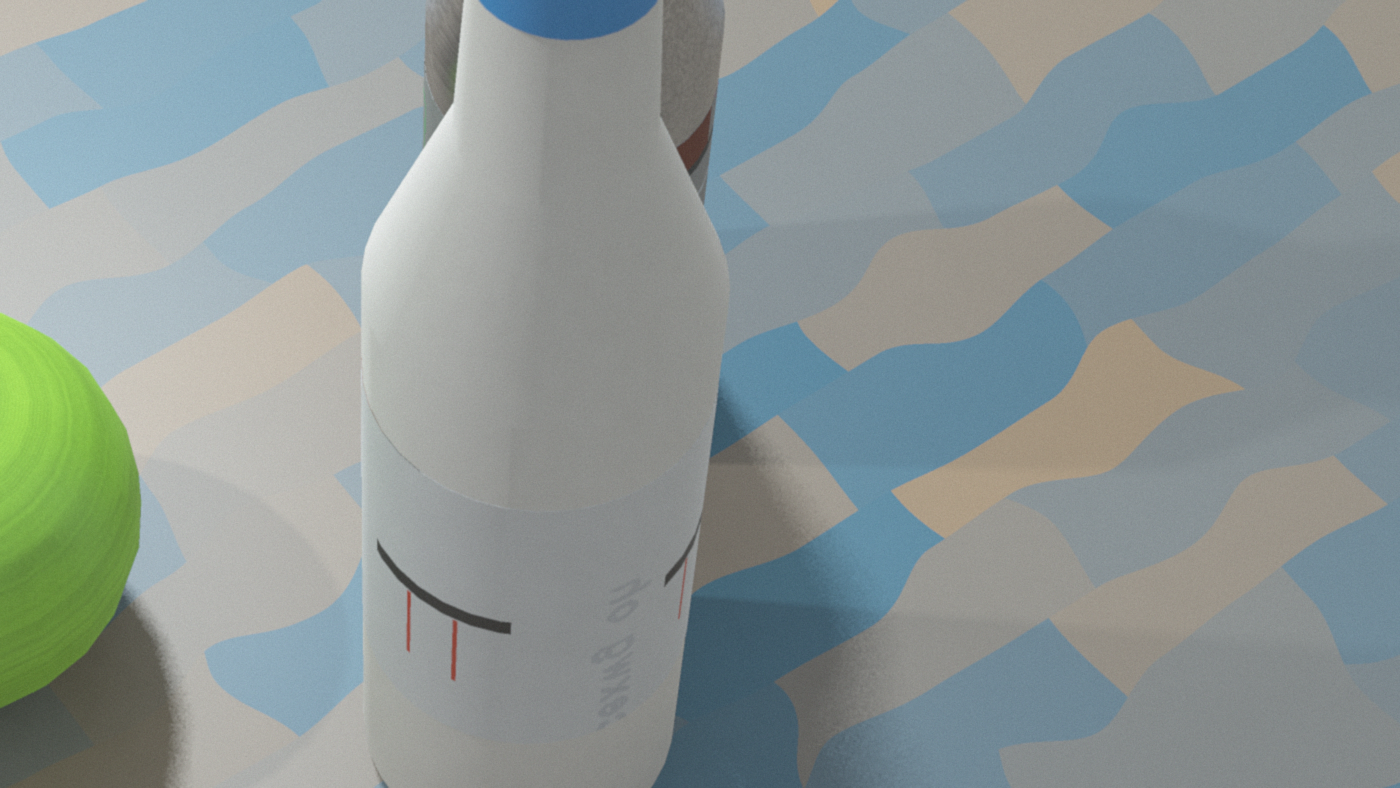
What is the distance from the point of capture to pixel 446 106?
2.180 ft

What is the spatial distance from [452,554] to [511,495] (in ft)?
0.08

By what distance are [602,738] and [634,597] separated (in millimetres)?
45

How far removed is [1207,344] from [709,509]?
116mm

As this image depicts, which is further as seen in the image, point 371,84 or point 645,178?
point 371,84

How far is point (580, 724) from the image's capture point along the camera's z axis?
648 mm

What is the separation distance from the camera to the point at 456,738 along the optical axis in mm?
654

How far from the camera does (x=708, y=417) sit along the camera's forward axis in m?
0.60

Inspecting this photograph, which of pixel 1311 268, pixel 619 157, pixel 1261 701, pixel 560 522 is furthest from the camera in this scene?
pixel 1311 268

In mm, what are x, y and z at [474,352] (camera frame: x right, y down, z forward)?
(-35, -6, 565)

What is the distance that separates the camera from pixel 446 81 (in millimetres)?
659

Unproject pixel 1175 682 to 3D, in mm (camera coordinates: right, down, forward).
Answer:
(94, 57, 715)

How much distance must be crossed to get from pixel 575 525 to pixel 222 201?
20.2 cm

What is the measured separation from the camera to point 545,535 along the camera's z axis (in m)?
0.59

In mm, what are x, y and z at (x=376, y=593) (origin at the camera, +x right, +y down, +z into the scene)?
(-57, 35, 641)

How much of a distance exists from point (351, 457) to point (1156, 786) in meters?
0.17

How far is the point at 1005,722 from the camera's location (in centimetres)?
70.7

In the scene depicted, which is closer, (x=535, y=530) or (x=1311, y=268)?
(x=535, y=530)

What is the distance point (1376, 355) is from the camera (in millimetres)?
767

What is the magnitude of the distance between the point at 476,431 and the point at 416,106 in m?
0.23

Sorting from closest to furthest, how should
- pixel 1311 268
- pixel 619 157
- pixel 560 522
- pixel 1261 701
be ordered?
pixel 619 157 → pixel 560 522 → pixel 1261 701 → pixel 1311 268

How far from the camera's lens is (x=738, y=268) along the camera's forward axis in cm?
76.8

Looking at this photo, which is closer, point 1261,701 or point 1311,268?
point 1261,701
